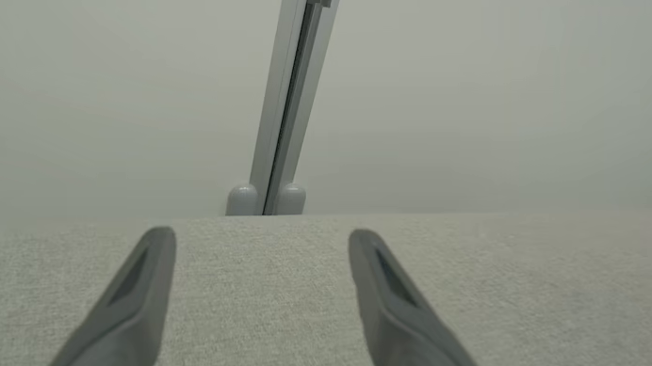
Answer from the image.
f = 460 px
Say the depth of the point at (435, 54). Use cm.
62.1 cm
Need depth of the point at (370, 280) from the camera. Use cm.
9.0 cm
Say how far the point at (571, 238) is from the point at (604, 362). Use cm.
15.3 cm
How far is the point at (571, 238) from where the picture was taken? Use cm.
36.9 cm
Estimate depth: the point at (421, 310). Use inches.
3.2 in
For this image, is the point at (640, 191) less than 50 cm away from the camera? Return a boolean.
False
